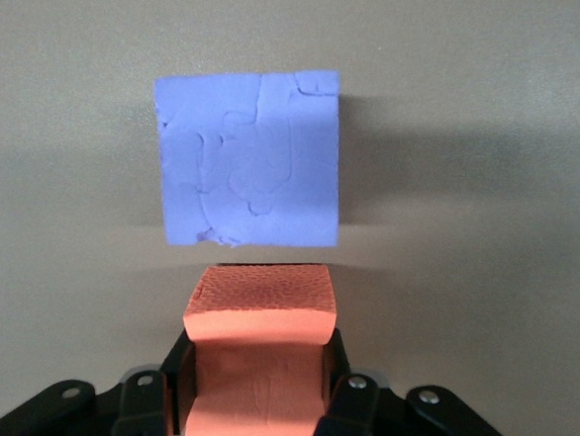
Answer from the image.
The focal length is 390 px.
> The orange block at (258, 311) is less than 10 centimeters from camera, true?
Nope.
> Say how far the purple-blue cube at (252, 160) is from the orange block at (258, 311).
5.5 centimeters.
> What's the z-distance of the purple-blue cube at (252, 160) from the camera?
13.3 centimeters.
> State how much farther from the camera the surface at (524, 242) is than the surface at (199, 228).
5.3 centimeters.
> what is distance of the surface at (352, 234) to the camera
19.6 centimeters.
